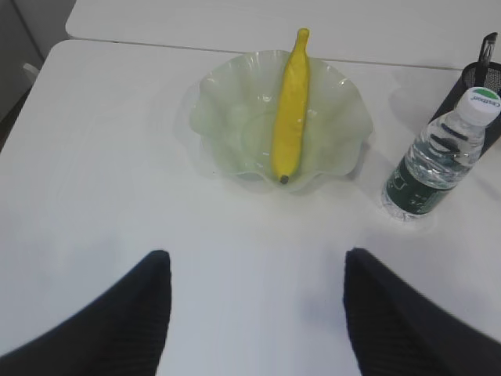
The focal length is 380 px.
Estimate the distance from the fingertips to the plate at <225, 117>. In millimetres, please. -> 400 mm
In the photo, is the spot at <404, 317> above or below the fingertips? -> below
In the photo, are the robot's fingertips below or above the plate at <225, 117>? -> below
